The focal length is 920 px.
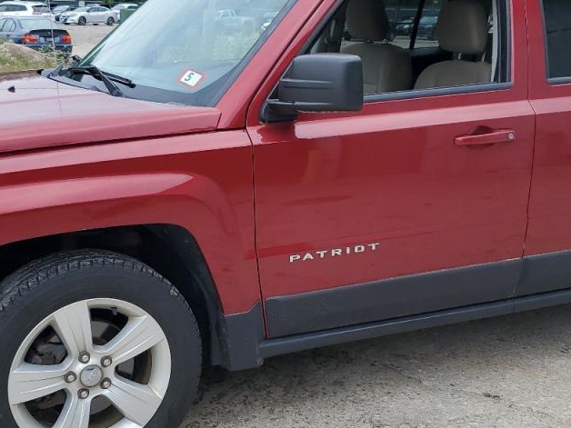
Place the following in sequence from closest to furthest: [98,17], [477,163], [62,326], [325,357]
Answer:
[62,326] → [477,163] → [325,357] → [98,17]

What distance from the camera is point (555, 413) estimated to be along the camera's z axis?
3.82 m

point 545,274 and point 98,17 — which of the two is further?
point 98,17

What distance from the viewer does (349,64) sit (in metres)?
3.08

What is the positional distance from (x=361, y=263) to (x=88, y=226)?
3.53 feet

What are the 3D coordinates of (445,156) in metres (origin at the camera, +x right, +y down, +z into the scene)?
(0.62, -0.22, 3.57)

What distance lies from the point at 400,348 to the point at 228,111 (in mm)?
1767

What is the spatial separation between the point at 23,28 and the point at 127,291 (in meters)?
25.0

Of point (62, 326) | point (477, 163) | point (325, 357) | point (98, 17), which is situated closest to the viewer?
point (62, 326)

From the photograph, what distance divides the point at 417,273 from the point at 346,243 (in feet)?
1.21

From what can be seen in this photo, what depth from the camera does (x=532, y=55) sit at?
3780 millimetres

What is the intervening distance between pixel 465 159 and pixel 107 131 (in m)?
1.41

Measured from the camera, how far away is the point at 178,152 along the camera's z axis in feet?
10.3

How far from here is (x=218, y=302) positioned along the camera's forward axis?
10.9 ft

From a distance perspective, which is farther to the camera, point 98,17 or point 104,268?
point 98,17

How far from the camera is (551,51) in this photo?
12.6 feet

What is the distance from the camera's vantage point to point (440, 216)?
11.9 ft

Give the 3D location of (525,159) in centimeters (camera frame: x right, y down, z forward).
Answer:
(98, -22, 373)

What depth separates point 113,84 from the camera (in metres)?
3.61

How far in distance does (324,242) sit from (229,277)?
15.3 inches

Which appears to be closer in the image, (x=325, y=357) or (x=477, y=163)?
(x=477, y=163)

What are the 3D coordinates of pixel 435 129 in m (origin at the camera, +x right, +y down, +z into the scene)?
(0.58, -0.33, 3.55)

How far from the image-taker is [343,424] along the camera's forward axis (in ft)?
12.1
